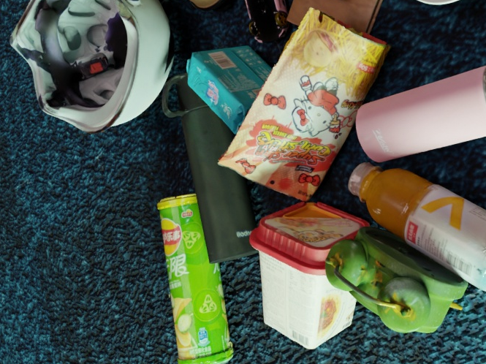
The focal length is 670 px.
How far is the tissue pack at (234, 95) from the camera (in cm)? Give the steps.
Edge pixels: (193, 52), (249, 108)
Physical size across the line of sight ≈ 9.7 cm
Size in pixels = √((249 - 193)² + (108 - 52)²) = 79 px
Distance from the camera = focal length × physical size / size in pixels = 670 × 9.7 / 79 = 82.3 cm
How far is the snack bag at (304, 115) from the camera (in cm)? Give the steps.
Edge pixels: (353, 29), (262, 184)
Physical size across the line of sight ≈ 19.9 cm
Size in pixels = √((353 - 262)² + (184 - 29)²) = 180 px
Distance from the camera = focal length × physical size / size in pixels = 670 × 19.9 / 180 = 74.1 cm
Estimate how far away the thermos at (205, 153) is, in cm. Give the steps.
Edge pixels: (183, 74), (240, 257)
Physical size across the line of sight ≈ 24.4 cm
Size in pixels = √((240 - 183)² + (257 - 74)²) = 192 px
Distance from the camera = focal length × physical size / size in pixels = 670 × 24.4 / 192 = 85.1 cm
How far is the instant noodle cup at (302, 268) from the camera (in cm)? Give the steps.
Edge pixels: (309, 202), (309, 349)
Physical size across the line of sight ≈ 16.2 cm
Size in pixels = 349 - 202 = 147 px
Distance from the camera = focal length × physical size / size in pixels = 670 × 16.2 / 147 = 73.8 cm
